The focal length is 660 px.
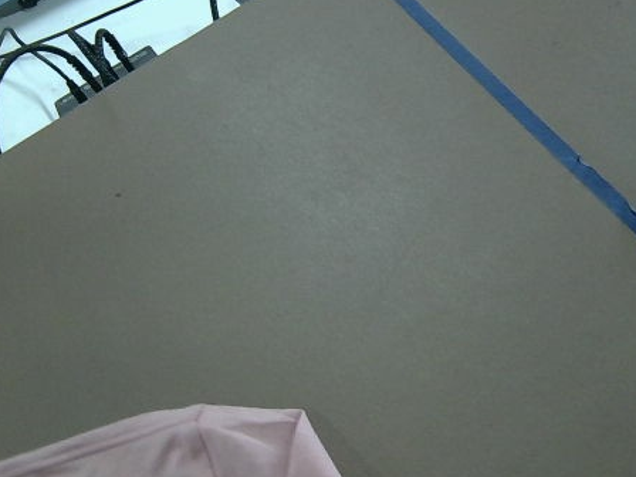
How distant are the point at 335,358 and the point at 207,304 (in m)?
0.08

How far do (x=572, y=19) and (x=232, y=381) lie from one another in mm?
286

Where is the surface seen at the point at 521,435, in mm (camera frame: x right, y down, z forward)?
(91, 88, 290)

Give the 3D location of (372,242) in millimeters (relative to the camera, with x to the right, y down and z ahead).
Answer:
(29, 2, 348)

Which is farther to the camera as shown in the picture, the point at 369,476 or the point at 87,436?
the point at 87,436

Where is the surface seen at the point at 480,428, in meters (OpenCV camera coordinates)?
(0.074, 0.086, 0.295)

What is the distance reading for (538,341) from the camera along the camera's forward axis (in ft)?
1.01

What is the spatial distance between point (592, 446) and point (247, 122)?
0.843ft

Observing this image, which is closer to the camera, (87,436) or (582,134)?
(87,436)

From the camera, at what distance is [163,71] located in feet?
1.41

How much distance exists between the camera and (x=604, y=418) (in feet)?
0.94

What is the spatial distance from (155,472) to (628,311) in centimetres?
23.7

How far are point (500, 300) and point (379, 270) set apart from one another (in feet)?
0.20

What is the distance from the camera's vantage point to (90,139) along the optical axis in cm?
41.5

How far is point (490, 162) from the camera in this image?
35.6cm

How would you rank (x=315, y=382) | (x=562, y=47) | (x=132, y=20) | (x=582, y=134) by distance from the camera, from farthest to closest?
(x=132, y=20)
(x=562, y=47)
(x=582, y=134)
(x=315, y=382)

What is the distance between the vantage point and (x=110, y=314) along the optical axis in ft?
1.17

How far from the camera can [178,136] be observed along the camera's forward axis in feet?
1.33

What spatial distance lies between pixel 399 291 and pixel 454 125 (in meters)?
0.10

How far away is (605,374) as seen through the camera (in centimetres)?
29.6

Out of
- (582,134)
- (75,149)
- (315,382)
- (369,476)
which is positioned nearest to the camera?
(369,476)

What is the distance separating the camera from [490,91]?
1.235 ft

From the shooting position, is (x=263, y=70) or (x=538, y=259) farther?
(x=263, y=70)
